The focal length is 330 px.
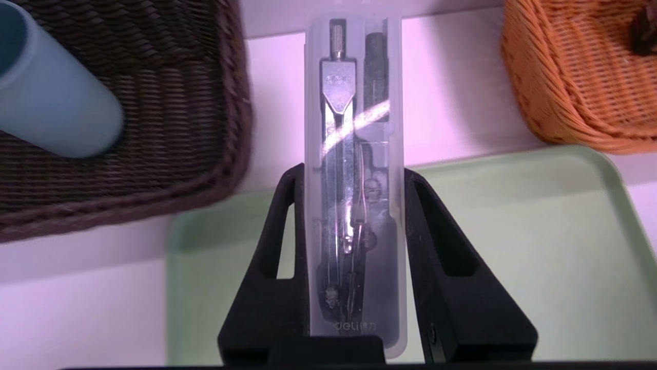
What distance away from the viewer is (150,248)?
0.282 meters

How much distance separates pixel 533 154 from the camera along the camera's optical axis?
290mm

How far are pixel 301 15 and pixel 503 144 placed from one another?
0.744 ft

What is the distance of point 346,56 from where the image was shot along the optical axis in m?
0.118

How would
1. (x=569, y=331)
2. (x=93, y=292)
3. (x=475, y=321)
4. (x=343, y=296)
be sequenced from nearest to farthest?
(x=475, y=321) → (x=343, y=296) → (x=569, y=331) → (x=93, y=292)

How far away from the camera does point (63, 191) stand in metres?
0.288

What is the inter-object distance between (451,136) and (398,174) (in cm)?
21.2

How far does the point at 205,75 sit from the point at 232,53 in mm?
119

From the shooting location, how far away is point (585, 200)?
281 millimetres

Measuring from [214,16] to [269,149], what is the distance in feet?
0.388

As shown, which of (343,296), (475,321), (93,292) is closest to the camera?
(475,321)

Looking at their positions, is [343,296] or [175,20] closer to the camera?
[343,296]

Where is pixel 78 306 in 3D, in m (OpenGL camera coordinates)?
(-0.205, -0.098, -0.270)

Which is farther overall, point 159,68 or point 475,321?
point 159,68

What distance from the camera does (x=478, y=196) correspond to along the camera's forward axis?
0.933 ft

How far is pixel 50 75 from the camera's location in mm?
209

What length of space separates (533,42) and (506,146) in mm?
94

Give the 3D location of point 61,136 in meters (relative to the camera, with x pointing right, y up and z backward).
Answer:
(-0.197, 0.037, -0.242)

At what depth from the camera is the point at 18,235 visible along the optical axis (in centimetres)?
18.7

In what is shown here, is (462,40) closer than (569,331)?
No

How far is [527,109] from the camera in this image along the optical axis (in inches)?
11.50

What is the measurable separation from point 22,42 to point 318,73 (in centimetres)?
23.9

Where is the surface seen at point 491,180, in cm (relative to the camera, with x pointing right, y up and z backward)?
(14.3, 0.6, -28.8)
